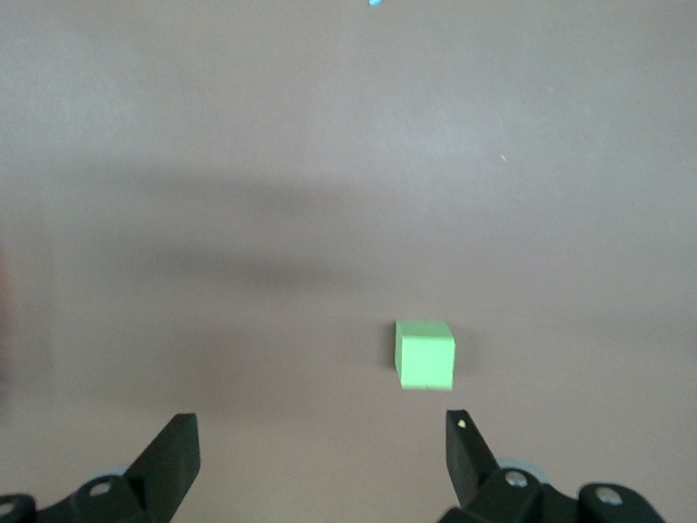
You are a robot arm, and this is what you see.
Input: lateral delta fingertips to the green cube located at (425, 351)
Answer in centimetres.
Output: 9.7 centimetres to the right, roughly.
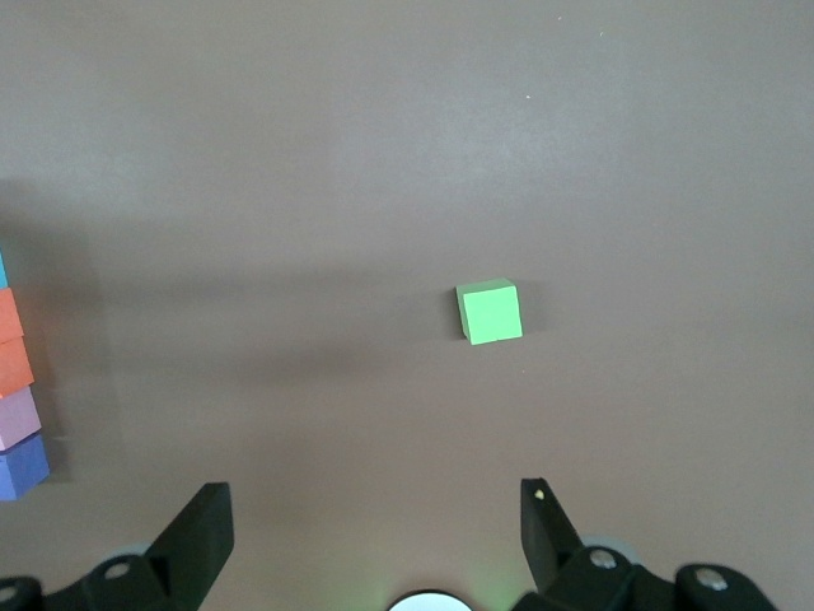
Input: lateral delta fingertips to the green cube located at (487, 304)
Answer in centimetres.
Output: 10.0 centimetres to the right, roughly.
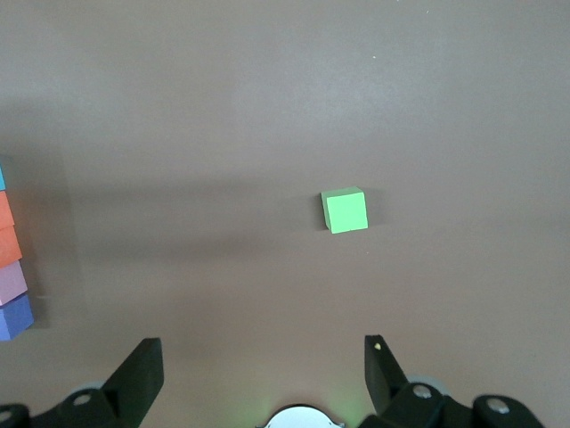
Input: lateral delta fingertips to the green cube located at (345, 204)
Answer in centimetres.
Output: 10.5 centimetres to the right, roughly.
